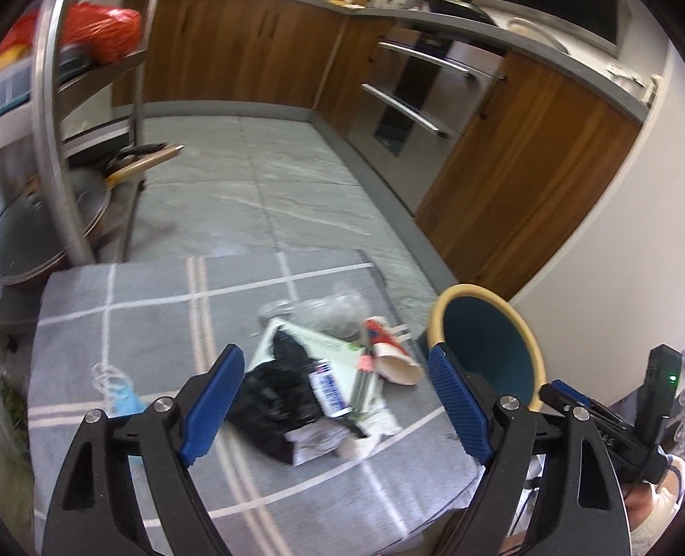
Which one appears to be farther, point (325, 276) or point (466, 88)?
point (466, 88)

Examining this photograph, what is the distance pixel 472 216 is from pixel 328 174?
0.667 meters

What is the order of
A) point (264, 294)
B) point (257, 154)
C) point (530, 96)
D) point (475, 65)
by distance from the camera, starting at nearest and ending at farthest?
point (264, 294) → point (530, 96) → point (475, 65) → point (257, 154)

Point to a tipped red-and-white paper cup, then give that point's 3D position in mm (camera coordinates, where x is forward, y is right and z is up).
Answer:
(392, 356), at (276, 52, -82)

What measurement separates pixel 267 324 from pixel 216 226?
1.678ft

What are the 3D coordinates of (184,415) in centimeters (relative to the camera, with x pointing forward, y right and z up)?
(6.5, -4.7, -4.1)

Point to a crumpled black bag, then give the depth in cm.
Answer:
(273, 388), 19.4 cm

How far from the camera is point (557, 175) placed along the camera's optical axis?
0.436m

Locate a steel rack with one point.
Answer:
(50, 142)

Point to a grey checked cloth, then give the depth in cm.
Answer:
[139,307], 26.0 cm

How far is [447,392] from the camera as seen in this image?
92 millimetres

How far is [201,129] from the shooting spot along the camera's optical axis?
3.531 feet

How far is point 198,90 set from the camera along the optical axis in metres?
1.061

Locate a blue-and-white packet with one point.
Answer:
(329, 390)

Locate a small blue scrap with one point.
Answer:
(126,399)

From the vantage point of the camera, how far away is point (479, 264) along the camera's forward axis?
667 millimetres

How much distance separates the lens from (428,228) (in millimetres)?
822

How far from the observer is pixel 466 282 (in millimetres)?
712

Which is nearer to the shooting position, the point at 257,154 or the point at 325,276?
the point at 325,276

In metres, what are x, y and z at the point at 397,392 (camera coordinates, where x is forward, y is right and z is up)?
(0.309, 0.067, -0.139)

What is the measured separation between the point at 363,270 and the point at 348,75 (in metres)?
1.196

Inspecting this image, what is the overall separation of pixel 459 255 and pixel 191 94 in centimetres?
150.4

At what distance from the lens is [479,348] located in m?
0.503
